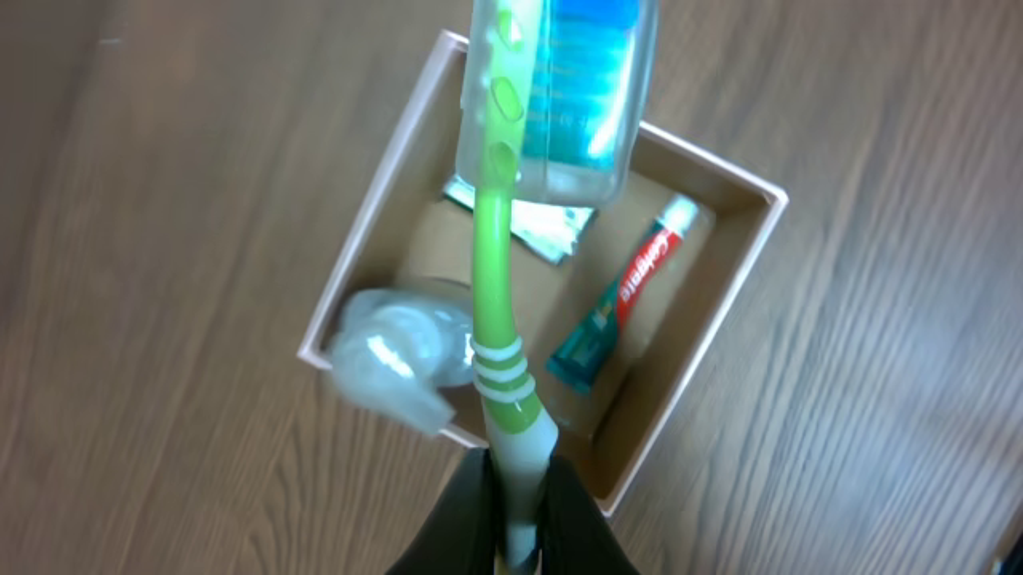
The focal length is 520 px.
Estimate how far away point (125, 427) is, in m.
0.402
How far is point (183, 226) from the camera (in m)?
0.384
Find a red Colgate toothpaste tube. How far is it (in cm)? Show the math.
Pixel: (581, 356)
Edges: (564, 382), (680, 196)
Size in pixels = √((680 - 564)² + (382 - 196)²) = 219 px
Actual size ≈ 14.6 cm
Depth = focal length × actual size / size in pixels = 520 × 14.6 / 219 = 34.7 cm
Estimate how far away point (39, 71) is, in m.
0.355
